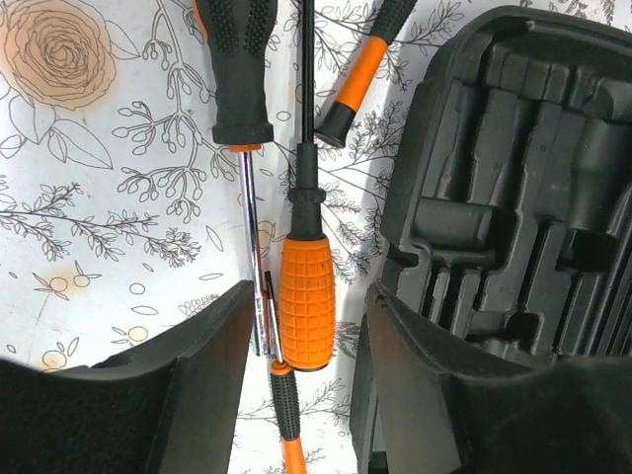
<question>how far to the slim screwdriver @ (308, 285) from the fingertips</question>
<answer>0.8 in</answer>
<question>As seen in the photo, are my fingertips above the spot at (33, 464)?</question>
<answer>yes</answer>
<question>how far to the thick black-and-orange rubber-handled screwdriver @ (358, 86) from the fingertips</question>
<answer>3.5 in</answer>
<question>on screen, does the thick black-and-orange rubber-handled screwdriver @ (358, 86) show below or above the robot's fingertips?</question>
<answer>above</answer>
